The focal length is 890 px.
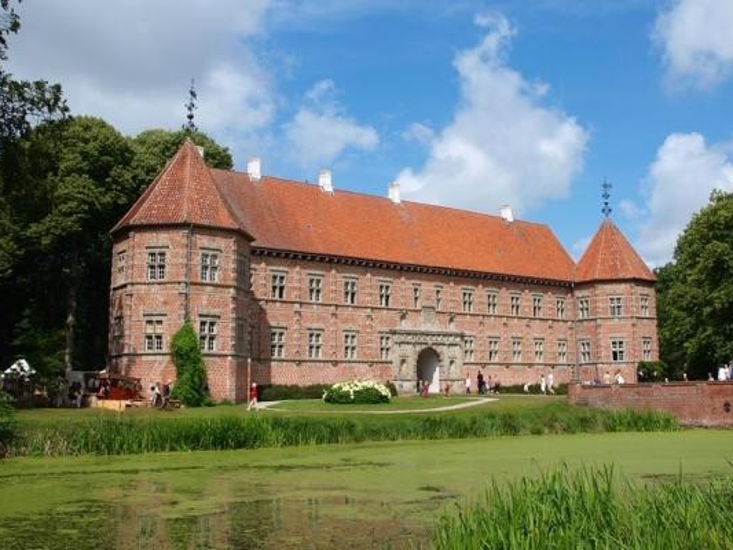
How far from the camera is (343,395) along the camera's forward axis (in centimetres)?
2958

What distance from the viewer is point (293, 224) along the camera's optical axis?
124 feet

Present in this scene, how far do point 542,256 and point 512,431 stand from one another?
22293 millimetres

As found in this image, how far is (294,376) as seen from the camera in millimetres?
36346

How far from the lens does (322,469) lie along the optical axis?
16487 millimetres

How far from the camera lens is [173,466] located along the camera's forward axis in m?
17.0

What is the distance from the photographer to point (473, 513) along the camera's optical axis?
7954mm

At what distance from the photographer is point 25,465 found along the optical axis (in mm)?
17216

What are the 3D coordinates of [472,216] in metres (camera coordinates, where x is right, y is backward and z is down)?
(5.54, -46.15, -3.06)

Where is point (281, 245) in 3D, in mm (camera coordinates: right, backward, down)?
(-3450, -36087, -1199)

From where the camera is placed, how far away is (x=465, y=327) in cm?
4206

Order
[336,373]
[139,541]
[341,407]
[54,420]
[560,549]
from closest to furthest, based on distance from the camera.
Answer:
[560,549], [139,541], [54,420], [341,407], [336,373]

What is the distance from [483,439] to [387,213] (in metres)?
19.7

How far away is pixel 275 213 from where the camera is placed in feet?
123

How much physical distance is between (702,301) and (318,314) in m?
17.2

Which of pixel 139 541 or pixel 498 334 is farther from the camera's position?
pixel 498 334

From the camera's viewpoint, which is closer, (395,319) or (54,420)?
(54,420)

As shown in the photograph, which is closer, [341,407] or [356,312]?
[341,407]

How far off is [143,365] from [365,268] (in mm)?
11763

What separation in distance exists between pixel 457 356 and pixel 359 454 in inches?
885

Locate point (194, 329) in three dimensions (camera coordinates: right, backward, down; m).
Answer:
(-5.95, -30.95, 1.88)

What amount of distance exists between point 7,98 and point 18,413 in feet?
27.9

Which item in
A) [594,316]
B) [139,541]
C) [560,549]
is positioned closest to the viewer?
[560,549]
